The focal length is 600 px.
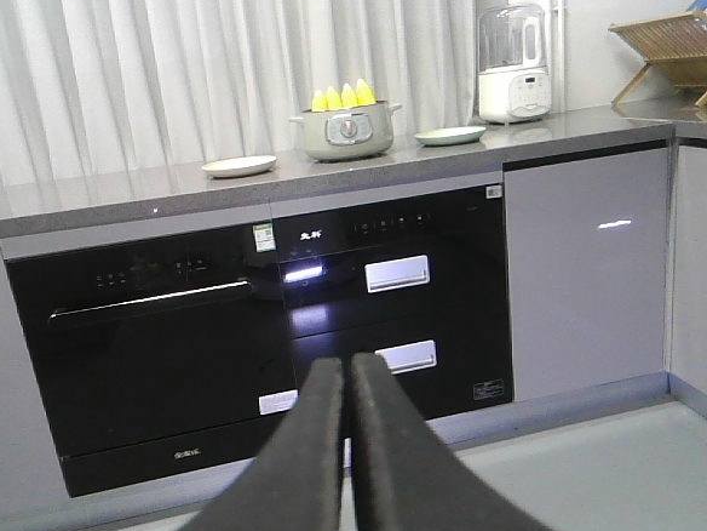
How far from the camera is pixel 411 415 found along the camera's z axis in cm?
9.1

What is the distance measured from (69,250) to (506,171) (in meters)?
1.06

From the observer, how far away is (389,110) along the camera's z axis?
5.173 ft

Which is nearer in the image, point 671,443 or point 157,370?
point 157,370

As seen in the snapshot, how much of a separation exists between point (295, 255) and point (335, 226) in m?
0.12

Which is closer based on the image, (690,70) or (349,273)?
(349,273)

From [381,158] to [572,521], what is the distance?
96.2 centimetres

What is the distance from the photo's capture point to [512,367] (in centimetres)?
168.3

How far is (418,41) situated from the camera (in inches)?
78.74

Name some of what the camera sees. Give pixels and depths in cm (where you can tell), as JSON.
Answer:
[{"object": "white blender", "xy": [512, 63], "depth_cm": 196.9}, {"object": "white plate", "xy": [239, 165]}, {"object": "green plate", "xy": [449, 133], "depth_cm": 172.4}, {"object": "corn", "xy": [346, 96], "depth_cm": 167.3}, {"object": "grey-green pot", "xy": [348, 131], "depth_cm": 150.0}]

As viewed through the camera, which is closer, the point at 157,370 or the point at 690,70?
the point at 157,370

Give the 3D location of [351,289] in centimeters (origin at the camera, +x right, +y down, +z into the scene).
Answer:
(-0.4, 6.0, 151.7)

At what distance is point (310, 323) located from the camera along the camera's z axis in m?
1.52

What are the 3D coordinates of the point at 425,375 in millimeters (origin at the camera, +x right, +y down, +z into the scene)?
(194, 296, 1634)

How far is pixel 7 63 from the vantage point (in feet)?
5.92

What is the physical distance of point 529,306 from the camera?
163.5 cm

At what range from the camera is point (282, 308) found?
149.1 cm

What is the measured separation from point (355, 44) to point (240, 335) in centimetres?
105.8
